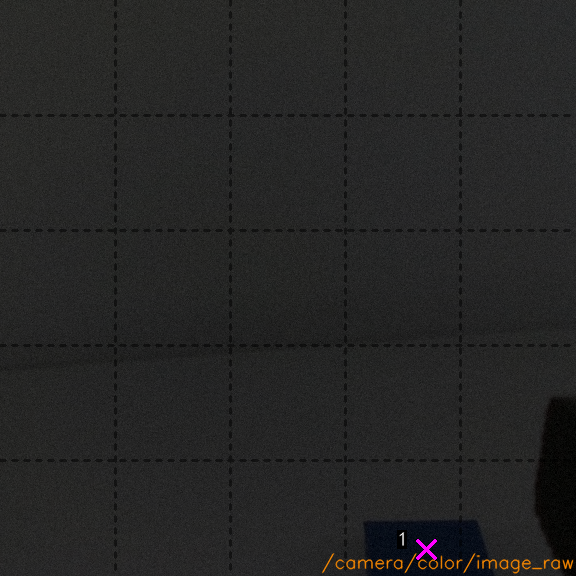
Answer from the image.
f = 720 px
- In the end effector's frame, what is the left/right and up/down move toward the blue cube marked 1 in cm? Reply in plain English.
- Shift it 8.0cm right and 15.5cm down.
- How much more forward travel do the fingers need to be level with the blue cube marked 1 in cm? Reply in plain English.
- Roughly 15.4cm ahead of the tips.
